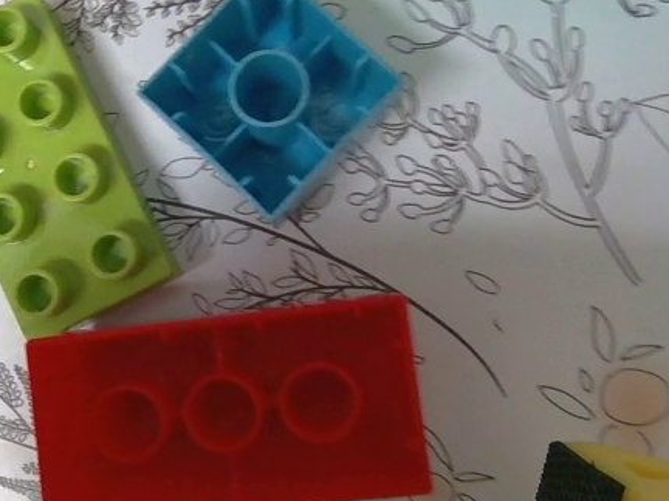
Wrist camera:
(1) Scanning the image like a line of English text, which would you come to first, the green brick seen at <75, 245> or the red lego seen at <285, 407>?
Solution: the green brick
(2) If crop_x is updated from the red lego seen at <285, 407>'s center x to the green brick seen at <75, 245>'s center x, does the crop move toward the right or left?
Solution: left
